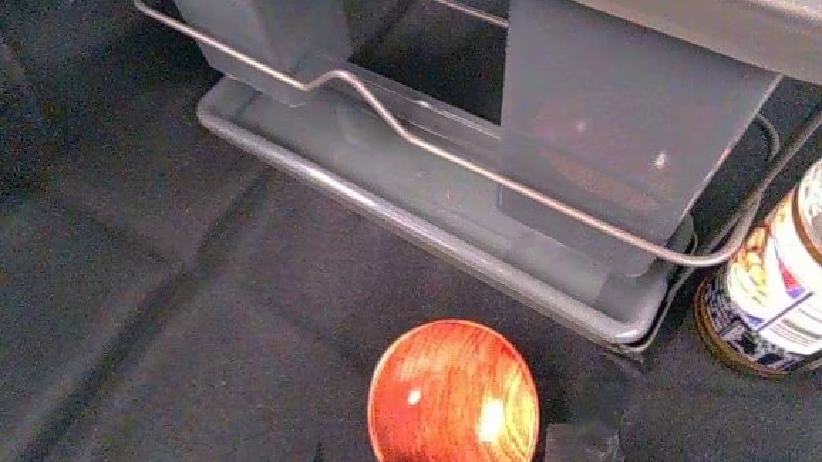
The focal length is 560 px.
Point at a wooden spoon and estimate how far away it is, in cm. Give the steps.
Pixel: (451, 395)
Endpoints: (371, 439), (535, 439)
Span in pixels = 535 - 371 = 164 px
Real span ≈ 5.7 cm
Depth = focal length * real span / span in pixels = 560 * 5.7 / 164 = 19.5 cm
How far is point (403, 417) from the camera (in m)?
0.204
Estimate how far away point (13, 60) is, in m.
0.338
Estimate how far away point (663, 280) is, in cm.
21.4
